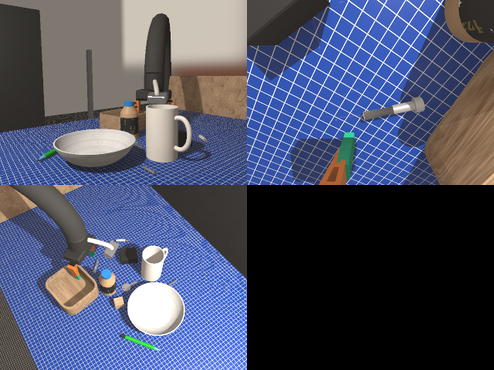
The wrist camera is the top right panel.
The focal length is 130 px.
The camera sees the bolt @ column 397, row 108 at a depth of 4 inches.
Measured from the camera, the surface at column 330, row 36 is 4 inches away.
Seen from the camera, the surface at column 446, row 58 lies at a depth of 4 inches.
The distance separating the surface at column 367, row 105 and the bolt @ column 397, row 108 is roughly 1 inch.
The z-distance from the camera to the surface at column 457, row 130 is 4 inches.
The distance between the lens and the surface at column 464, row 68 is 4 inches.
